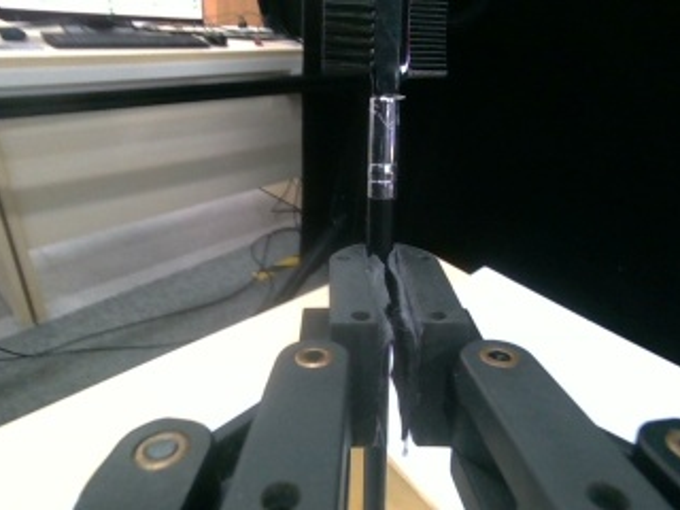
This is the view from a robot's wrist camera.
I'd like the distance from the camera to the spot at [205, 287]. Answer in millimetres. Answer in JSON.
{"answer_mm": 1608}
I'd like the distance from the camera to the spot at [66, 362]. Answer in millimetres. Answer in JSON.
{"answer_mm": 1246}
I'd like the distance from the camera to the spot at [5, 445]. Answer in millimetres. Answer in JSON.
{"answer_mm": 315}
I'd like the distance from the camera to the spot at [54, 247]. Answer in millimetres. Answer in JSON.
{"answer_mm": 1487}
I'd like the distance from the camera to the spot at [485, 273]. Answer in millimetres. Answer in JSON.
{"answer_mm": 543}
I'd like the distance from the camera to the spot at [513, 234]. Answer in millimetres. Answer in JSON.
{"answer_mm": 883}
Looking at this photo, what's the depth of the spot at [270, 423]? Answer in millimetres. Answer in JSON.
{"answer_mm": 57}
